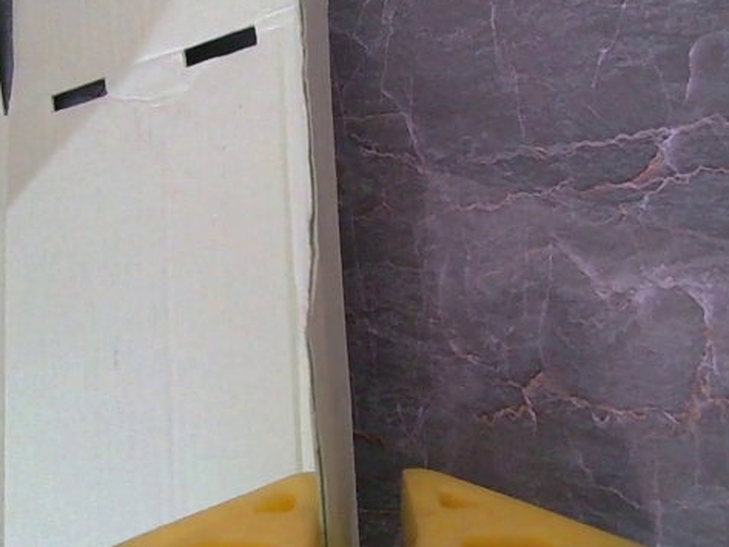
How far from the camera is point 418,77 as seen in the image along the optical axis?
13.8 cm

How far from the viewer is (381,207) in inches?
5.40

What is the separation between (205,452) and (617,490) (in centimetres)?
8.6

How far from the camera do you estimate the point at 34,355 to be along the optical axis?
148 millimetres

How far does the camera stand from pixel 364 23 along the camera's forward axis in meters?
0.143

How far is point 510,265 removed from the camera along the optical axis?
0.423 ft

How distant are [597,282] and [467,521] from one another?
6.8cm

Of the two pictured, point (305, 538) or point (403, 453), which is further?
point (403, 453)

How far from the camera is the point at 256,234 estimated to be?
0.132 m

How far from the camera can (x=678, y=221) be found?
0.122 meters

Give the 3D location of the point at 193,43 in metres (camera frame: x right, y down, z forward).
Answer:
(-0.041, -0.055, 0.144)

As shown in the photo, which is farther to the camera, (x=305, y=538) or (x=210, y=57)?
(x=210, y=57)

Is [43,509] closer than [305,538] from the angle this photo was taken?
No

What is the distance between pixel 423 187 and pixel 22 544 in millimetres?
127

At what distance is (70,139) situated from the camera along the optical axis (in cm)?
15.3

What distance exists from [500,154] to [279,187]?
49mm

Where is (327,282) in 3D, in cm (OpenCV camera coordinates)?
(-0.7, 0.2, 11.6)

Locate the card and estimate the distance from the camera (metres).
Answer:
(141, 307), 0.140 metres
